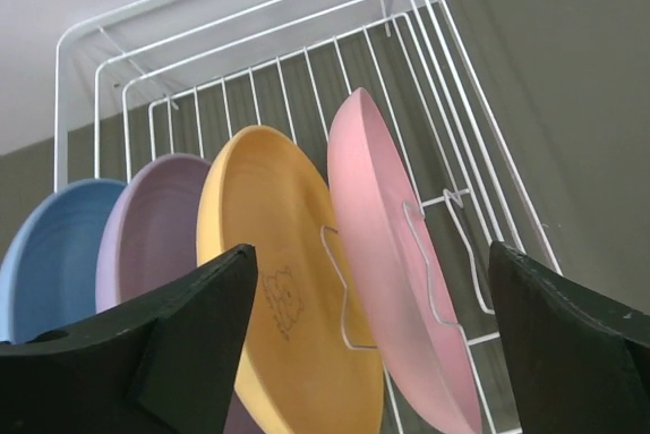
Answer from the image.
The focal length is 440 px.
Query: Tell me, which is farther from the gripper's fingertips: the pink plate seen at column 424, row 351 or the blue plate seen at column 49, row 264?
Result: The blue plate
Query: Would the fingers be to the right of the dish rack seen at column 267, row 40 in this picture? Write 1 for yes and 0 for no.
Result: 1
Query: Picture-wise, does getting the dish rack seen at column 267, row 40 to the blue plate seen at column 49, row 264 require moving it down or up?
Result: Down
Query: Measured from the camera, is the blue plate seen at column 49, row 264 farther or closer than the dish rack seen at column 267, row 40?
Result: Closer
